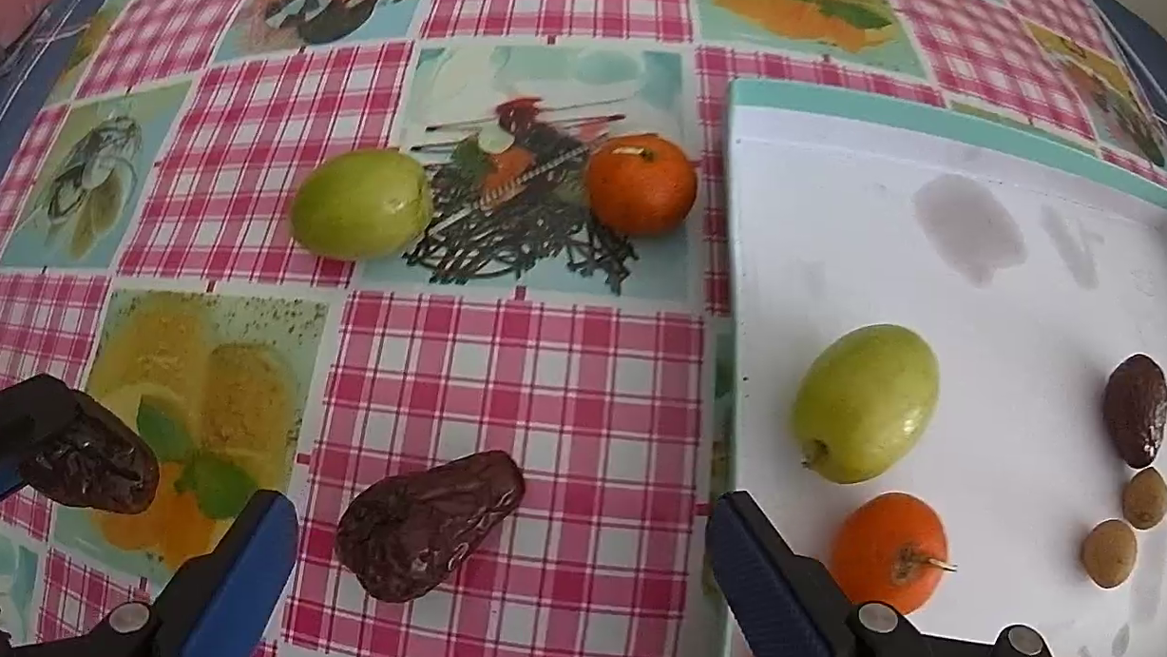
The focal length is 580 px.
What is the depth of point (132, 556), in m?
0.17
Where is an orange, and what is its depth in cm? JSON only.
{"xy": [640, 178], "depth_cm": 16.7}
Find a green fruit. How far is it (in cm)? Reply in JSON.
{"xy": [867, 397], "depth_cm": 12.4}
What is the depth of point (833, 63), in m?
0.20
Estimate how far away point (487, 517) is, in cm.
14.9
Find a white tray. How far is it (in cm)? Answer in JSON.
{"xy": [834, 247], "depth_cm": 17.6}
